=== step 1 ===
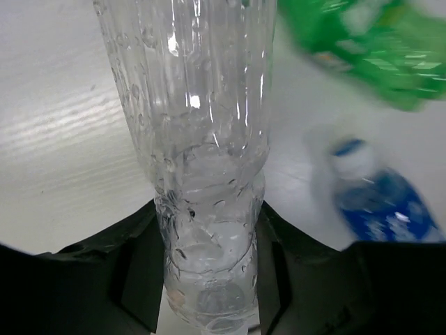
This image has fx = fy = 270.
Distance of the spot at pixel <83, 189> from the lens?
Around 22 centimeters.
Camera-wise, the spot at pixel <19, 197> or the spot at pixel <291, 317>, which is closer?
The spot at pixel <291, 317> sits closer.
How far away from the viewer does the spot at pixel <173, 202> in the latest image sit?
Approximately 13 centimeters.
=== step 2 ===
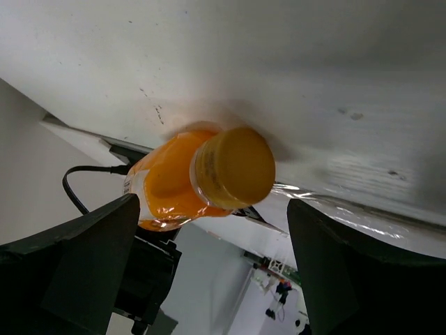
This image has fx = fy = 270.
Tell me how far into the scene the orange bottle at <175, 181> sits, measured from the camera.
That's 15 centimeters.
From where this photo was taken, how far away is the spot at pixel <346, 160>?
Depth: 13 centimeters.
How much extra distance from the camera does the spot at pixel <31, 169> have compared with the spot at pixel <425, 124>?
Approximately 37 centimeters.
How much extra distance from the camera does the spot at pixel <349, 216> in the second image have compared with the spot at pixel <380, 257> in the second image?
It's 11 centimeters deeper.
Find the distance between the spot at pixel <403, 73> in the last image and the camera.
The camera is 7 centimeters from the spot at pixel <403, 73> in the last image.
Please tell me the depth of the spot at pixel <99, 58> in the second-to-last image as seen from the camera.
That's 20 centimeters.
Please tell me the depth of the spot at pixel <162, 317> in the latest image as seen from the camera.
The depth is 84 centimeters.
